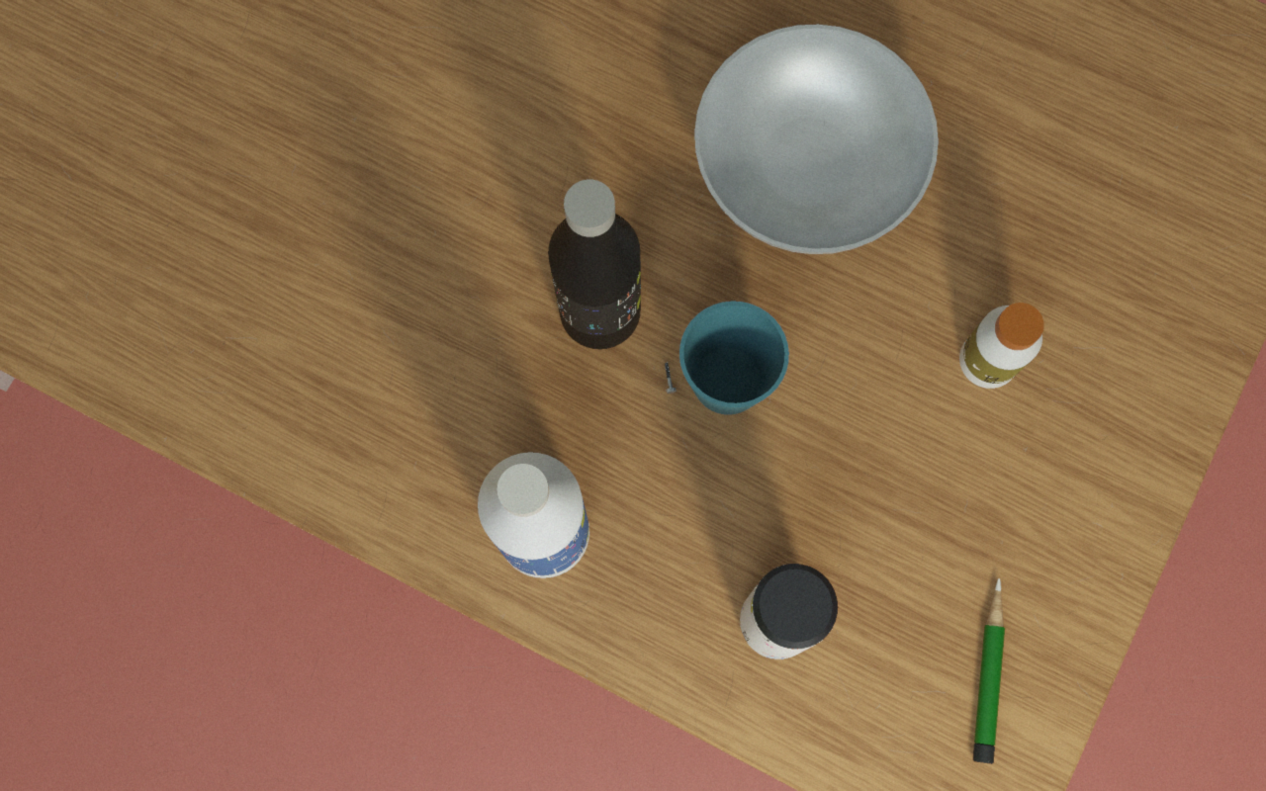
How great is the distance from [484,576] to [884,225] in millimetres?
382

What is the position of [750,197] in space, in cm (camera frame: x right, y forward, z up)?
(8.7, 113.2, 14.7)

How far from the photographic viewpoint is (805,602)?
3.093ft

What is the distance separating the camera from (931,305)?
112.3cm

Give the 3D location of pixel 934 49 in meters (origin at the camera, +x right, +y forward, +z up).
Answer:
(0.231, 1.167, 0.265)

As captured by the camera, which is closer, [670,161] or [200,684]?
[670,161]

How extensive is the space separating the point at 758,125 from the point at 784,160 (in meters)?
0.034

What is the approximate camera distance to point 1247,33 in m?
1.168

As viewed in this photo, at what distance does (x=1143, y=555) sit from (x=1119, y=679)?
676mm

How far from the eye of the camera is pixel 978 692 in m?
1.055

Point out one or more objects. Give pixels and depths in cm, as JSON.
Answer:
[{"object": "can", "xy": [788, 611], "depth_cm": 94.2}]

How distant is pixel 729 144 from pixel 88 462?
0.977 metres

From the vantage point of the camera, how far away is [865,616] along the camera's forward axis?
3.522 feet

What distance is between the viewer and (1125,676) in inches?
66.99

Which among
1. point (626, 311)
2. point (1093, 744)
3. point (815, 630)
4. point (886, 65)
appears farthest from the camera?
point (1093, 744)

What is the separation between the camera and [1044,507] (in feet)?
3.575

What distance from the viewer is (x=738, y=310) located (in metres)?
1.051

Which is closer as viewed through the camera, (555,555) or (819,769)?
(555,555)
